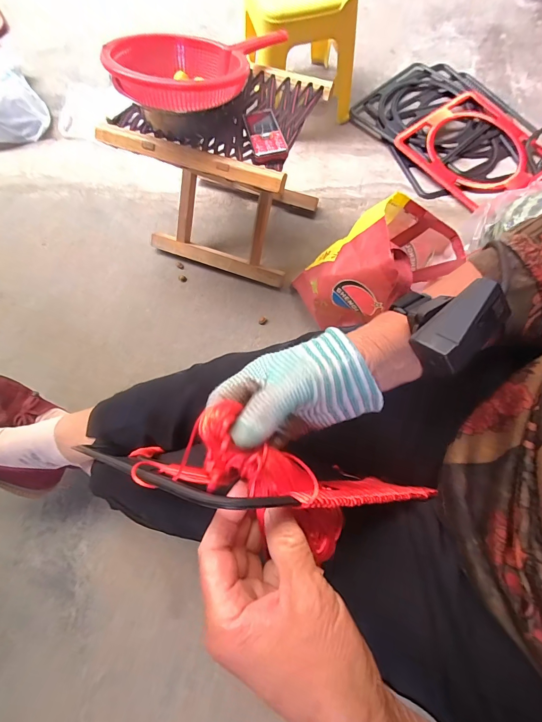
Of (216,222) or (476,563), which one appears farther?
(216,222)

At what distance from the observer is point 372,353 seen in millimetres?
254

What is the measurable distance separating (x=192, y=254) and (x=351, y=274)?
16.22 inches

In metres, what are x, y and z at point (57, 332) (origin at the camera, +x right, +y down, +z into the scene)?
(-0.486, -0.064, 0.782)

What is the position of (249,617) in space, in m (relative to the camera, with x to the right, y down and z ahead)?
(-0.012, 0.137, 0.184)

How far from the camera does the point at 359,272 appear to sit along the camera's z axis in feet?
1.901

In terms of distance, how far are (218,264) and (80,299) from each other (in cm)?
33.2

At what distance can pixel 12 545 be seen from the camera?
650 millimetres

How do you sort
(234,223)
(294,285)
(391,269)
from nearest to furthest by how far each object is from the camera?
(391,269) → (294,285) → (234,223)

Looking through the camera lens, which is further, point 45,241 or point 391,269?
point 45,241

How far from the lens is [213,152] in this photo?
0.572m

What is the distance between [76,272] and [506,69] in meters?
1.344

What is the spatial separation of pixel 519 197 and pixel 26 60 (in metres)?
1.547

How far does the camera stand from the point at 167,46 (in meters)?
0.586

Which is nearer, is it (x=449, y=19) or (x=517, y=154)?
(x=517, y=154)

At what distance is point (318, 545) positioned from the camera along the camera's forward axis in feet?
0.786

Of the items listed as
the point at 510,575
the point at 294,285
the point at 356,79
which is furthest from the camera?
the point at 356,79

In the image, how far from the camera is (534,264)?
0.824 ft

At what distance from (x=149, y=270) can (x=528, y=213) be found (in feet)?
2.715

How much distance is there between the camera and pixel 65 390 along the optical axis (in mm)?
748

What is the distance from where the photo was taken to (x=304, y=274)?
0.742 metres

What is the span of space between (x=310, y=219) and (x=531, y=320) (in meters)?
0.711

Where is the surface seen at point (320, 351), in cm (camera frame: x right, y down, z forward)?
(3.5, -0.6, 24.2)
